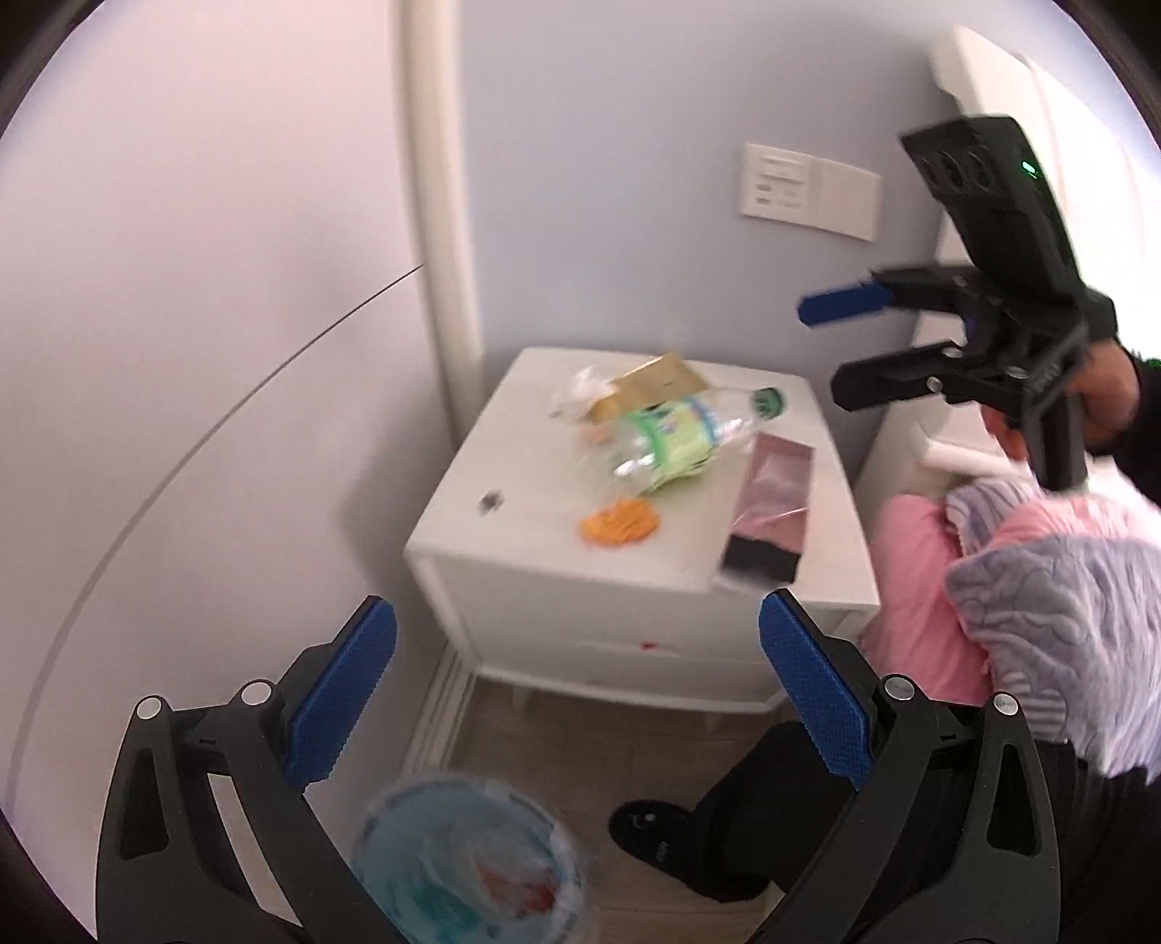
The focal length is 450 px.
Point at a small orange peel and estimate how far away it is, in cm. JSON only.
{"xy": [630, 519], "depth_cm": 36.8}
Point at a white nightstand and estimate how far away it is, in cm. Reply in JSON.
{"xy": [538, 608], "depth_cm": 37.6}
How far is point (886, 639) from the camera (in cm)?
35.6
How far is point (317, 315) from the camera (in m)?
0.32
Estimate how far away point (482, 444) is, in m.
0.46
